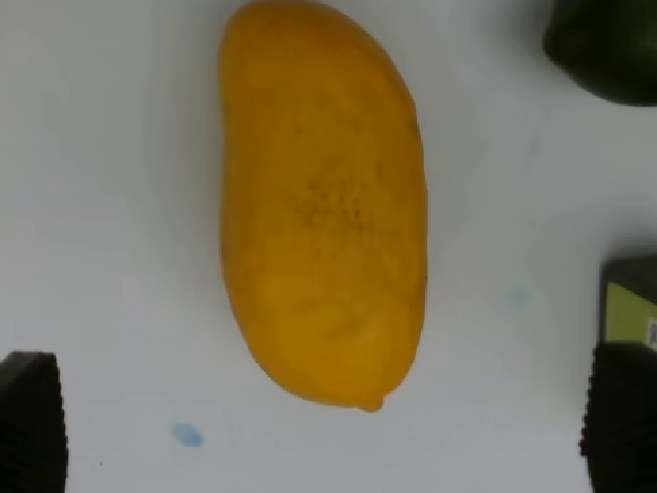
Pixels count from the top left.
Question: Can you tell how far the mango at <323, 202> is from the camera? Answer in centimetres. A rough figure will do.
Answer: 22

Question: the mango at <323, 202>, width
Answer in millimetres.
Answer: 60

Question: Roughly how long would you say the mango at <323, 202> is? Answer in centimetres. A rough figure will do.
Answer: 12

